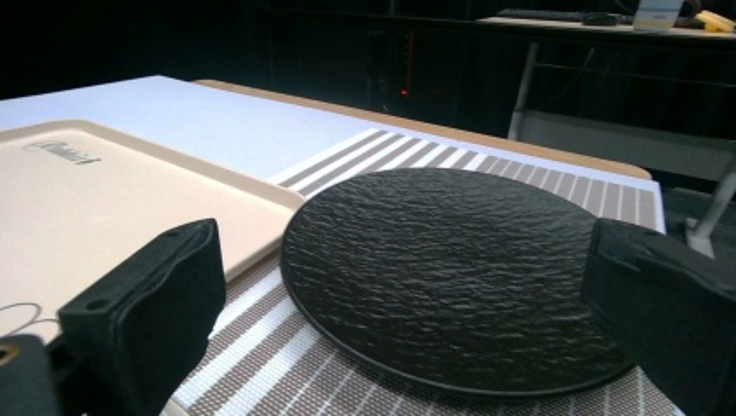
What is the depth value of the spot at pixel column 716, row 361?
6.0cm
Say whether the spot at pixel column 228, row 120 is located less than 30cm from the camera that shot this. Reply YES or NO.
NO
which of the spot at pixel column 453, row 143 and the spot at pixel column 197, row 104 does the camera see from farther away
the spot at pixel column 197, row 104
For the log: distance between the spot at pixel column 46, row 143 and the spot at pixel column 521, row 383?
49.2cm
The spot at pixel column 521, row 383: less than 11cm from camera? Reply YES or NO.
NO
